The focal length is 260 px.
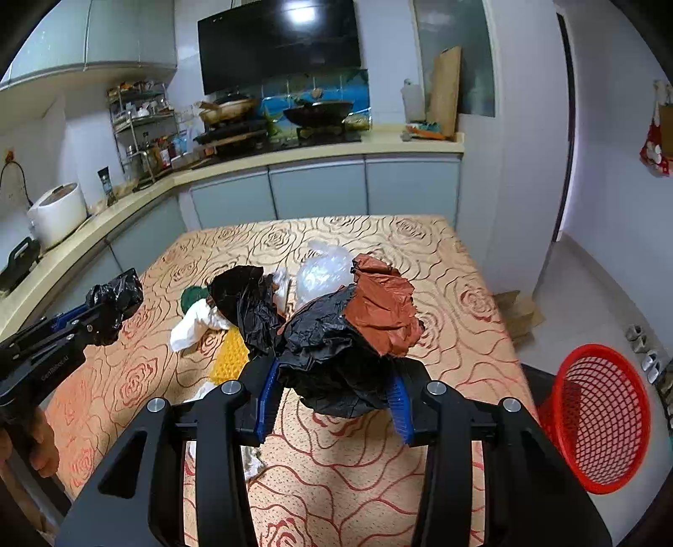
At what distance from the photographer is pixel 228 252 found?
483mm

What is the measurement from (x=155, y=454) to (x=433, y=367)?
249mm

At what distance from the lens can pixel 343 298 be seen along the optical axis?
9.5cm

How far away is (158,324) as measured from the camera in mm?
328

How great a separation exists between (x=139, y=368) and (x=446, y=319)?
1.323ft

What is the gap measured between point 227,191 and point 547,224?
123.8 centimetres

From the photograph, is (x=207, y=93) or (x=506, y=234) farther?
(x=207, y=93)

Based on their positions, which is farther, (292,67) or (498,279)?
(292,67)

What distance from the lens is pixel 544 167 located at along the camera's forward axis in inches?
22.67

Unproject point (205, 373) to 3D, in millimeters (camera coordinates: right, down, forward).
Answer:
(-147, 111, 256)

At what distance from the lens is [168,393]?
231mm

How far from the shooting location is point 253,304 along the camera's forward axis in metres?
0.12

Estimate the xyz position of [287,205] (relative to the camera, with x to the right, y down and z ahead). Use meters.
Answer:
(-0.182, -0.279, 0.980)

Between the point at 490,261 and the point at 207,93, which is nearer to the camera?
the point at 490,261

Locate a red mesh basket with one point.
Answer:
(597, 421)

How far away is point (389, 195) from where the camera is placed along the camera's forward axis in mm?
952

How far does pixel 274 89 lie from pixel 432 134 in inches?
35.49

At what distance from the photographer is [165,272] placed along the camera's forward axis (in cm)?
45.3

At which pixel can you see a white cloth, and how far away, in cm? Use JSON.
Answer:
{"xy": [194, 326], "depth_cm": 27.8}
